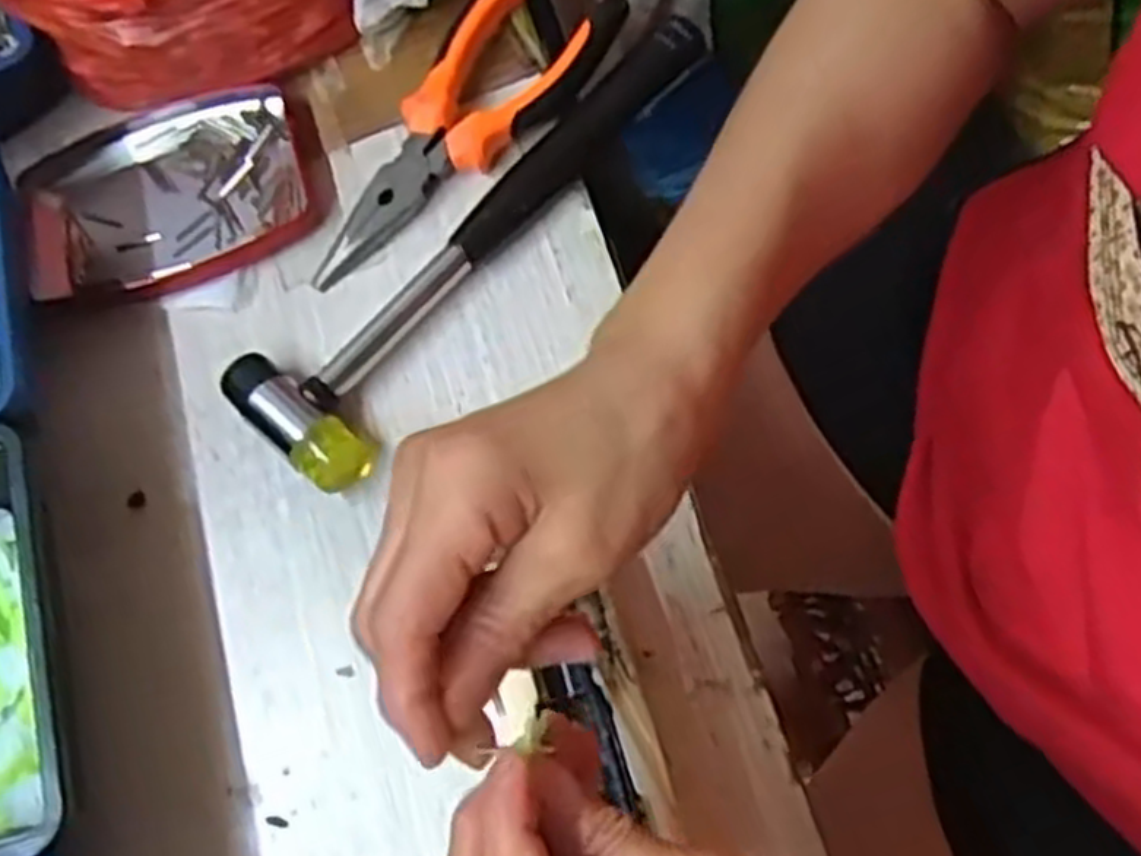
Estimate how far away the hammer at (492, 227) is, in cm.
41.6
